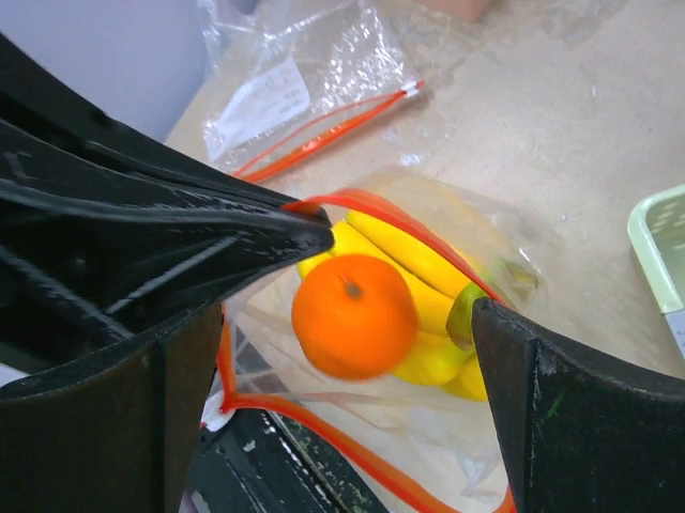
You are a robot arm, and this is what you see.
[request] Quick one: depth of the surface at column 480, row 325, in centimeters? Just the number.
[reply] 14.1
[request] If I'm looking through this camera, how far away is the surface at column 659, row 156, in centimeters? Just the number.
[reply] 31.2
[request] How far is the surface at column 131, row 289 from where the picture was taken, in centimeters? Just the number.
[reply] 13.7
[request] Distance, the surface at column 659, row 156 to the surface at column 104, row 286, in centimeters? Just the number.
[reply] 37.0
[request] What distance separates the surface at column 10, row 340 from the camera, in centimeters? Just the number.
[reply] 11.9
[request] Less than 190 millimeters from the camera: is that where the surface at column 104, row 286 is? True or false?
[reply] true
